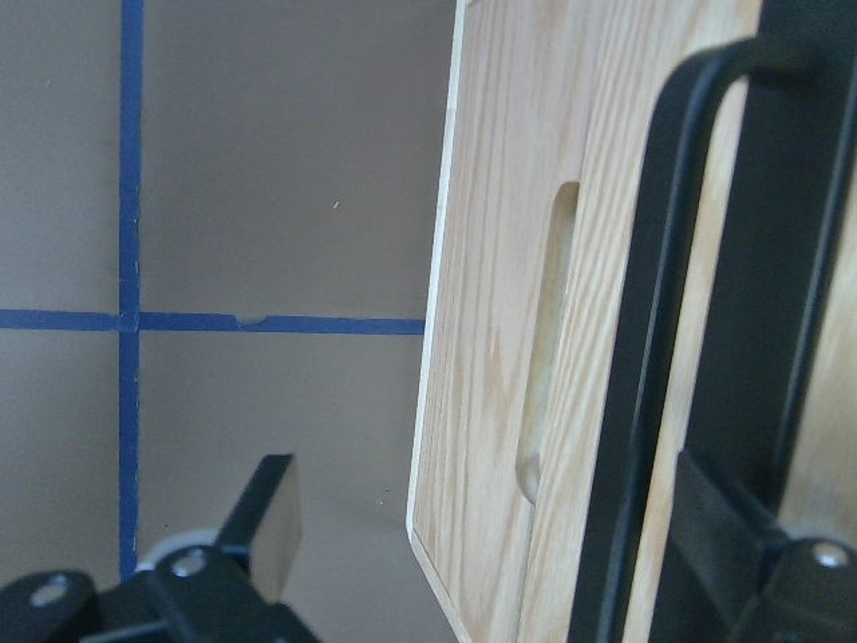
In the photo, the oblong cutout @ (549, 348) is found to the right of the gripper.
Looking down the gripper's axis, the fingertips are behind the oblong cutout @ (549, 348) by 9 cm.
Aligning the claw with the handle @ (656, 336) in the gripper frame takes 3 cm to the right and 4 cm up.
